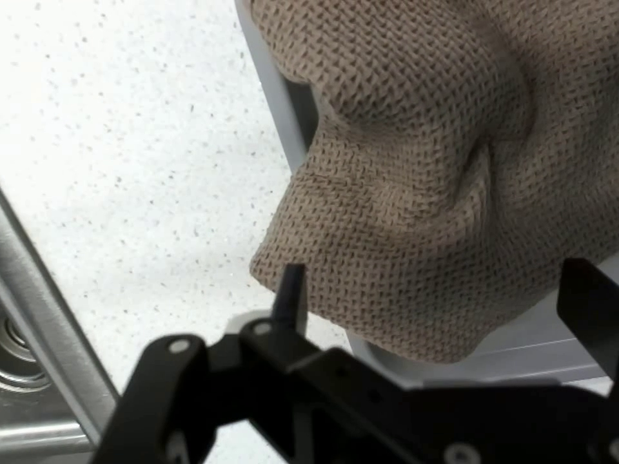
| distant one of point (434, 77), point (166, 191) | point (166, 191) |
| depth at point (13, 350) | 57.9 cm |
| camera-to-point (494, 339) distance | 29.6 cm |
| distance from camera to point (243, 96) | 24.8 cm |
